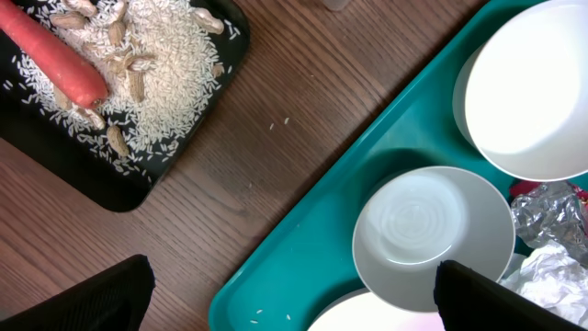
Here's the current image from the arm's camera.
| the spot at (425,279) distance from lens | 259 millimeters |
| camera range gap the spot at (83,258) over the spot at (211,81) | 49 millimeters |
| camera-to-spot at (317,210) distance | 270 millimeters |
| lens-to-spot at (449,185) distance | 252 millimeters |
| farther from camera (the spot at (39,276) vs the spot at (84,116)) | the spot at (39,276) |
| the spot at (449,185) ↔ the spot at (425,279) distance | 84 millimeters |
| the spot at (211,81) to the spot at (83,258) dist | 223 millimeters |
